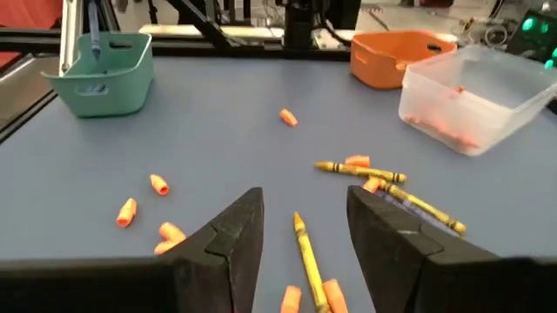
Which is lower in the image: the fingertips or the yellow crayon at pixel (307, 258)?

the yellow crayon at pixel (307, 258)

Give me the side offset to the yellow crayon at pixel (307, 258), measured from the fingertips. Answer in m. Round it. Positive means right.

+0.01

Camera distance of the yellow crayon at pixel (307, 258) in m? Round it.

0.21

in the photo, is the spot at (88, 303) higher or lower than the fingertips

lower

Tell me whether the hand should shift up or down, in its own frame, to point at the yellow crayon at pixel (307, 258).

down

